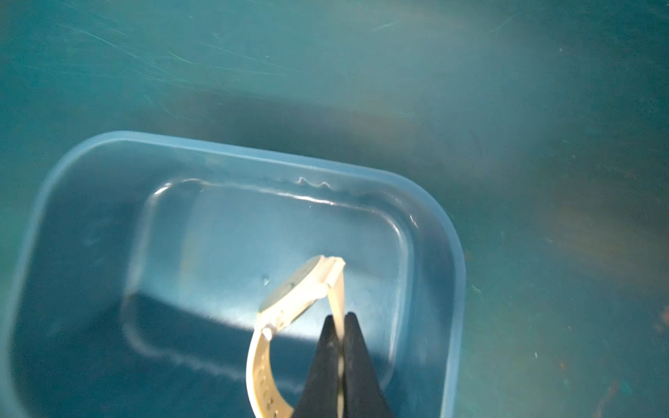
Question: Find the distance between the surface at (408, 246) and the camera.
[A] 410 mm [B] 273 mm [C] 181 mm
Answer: C

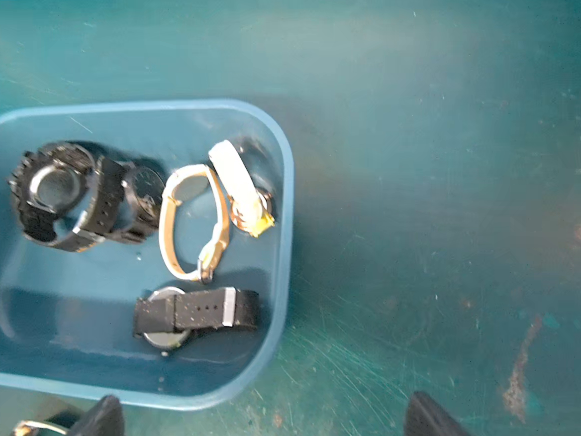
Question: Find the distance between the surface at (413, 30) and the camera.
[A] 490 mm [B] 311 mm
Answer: B

